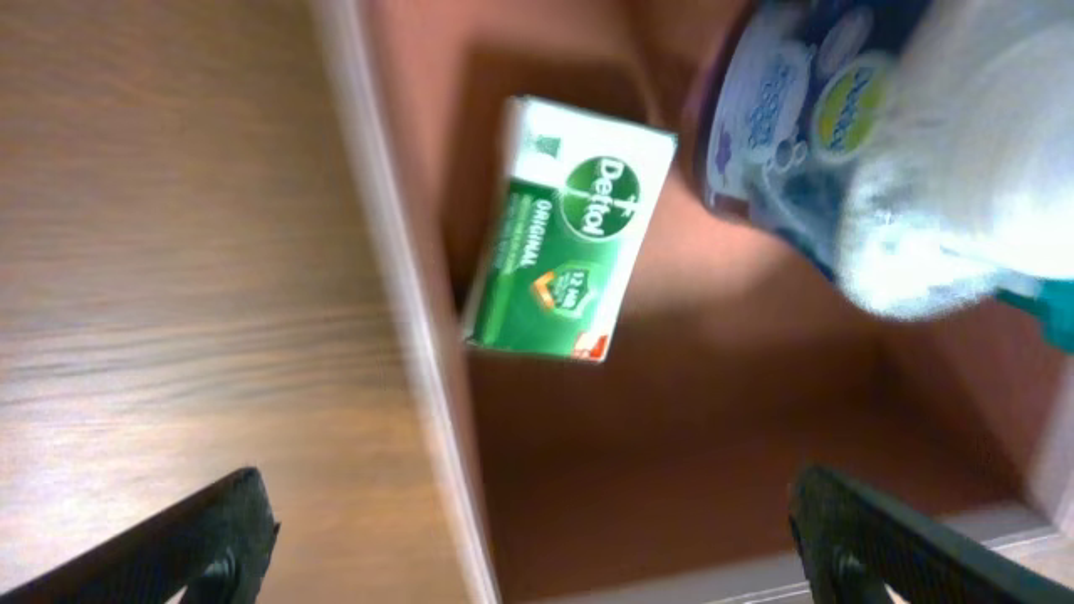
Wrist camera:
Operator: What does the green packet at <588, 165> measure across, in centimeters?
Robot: ~4.9 cm
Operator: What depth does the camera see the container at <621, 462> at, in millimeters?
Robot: ~240 mm
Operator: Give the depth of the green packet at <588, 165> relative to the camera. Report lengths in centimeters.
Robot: ~17.4 cm
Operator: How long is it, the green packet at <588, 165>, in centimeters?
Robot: ~8.5 cm
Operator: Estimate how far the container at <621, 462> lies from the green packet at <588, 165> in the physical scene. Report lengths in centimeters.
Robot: ~13.4 cm
